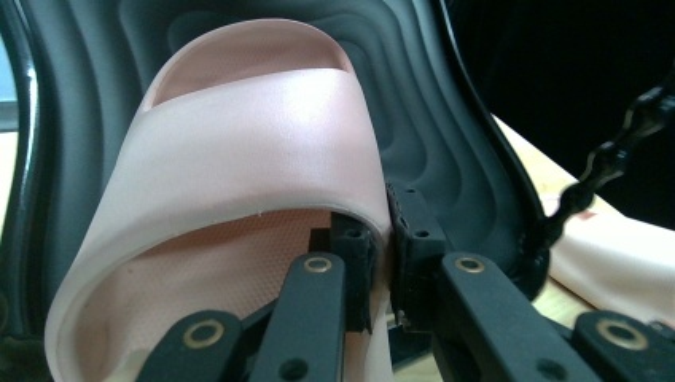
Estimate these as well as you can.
What's the depth of the spot at (43, 304) in this frame (millimetres)? Answer in JSON.
=> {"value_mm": 130}
Please compute the straight-line distance between the slipper seen at (255, 136) and the spot at (440, 175). I need it in millimetres. Answer in JSON.
=> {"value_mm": 155}
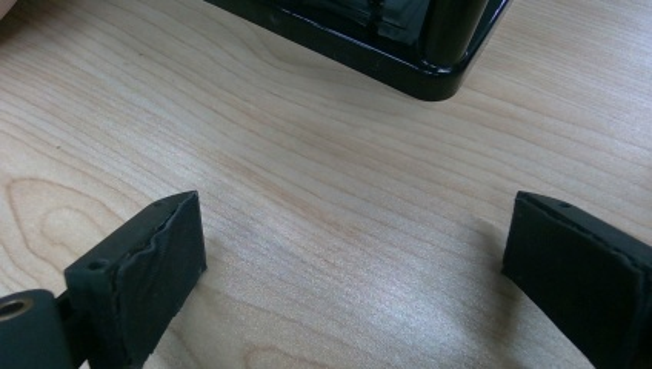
What's the depth of the black tray seen at (415, 69) in this frame (millimetres)? Answer in JSON.
=> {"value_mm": 118}
Please compute the straight-line distance between the spot at (460, 77) and the spot at (423, 42). I need it in millimetres. Answer in JSON.
=> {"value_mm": 19}
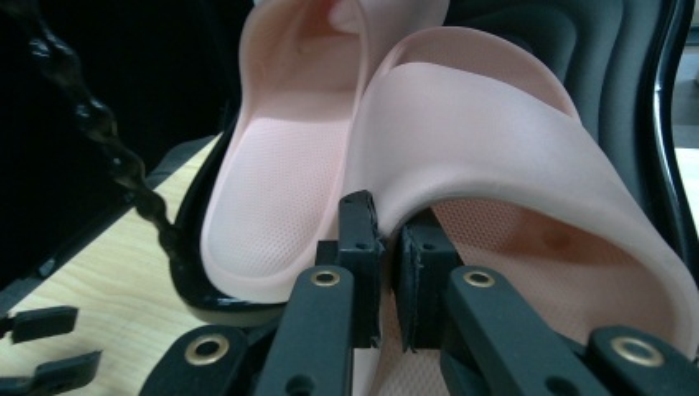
What's the depth of the spot at (168, 339) in this frame (millimetres)? Answer in JSON.
=> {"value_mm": 309}
Please compute the straight-line distance between the spot at (152, 299) and the spot at (168, 339). I need it in millimetres. Answer in JSON.
=> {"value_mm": 56}
